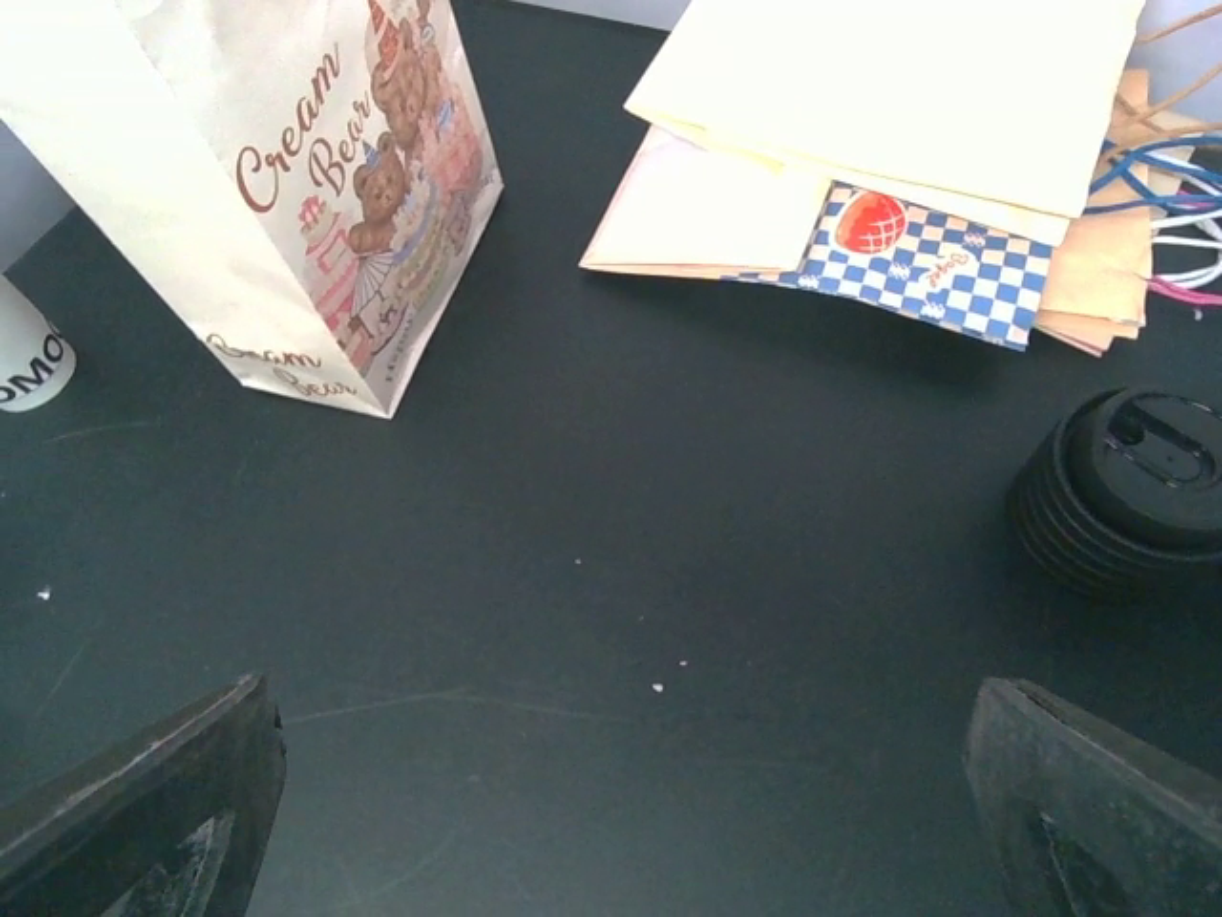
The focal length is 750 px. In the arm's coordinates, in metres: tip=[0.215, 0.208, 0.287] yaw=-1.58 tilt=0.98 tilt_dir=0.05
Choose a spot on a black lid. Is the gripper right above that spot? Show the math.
Black lid: pixel (1142, 457)
Going straight down, the gripper lands at: (680, 840)
Gap right in the picture ≈ 0.211 m
Gap up in the picture ≈ 0.144 m
Picture right, in the arm's axes = (cos(yaw), sin(yaw)) = (cos(-1.58), sin(-1.58)) = (-0.009, -1.000)
Picture up, in the arm's axes = (-sin(yaw), cos(yaw)) = (1.000, -0.009)
Move = gap right × picture right + gap up × picture up = 0.211 × (-0.009, -1.000) + 0.144 × (1.000, -0.009) = (0.142, -0.212) m
New position = tip + move = (0.215, 0.208) + (0.142, -0.212) = (0.357, -0.004) m
Distance to move = √(0.142² + (-0.212)²) = 0.255 m
Lined up (within 0.02 m)? 0.255 ≥ 0.02, so no
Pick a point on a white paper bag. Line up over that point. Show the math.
White paper bag: pixel (287, 161)
Going straight down, the gripper lands at: (680, 840)
Gap right in the picture ≈ -0.156 m
Gap up in the picture ≈ 0.262 m
Picture right, in the arm's axes = (cos(yaw), sin(yaw)) = (cos(-1.58), sin(-1.58)) = (-0.009, -1.000)
Picture up, in the arm's axes = (-sin(yaw), cos(yaw)) = (1.000, -0.009)
Move = gap right × picture right + gap up × picture up = -0.156 × (-0.009, -1.000) + 0.262 × (1.000, -0.009) = (0.263, 0.154) m
New position = tip + move = (0.215, 0.208) + (0.263, 0.154) = (0.478, 0.362) m
Distance to move = √(0.263² + 0.154²) = 0.305 m
Lined up already (within 0.02 m)? 0.305 ≥ 0.02, so no
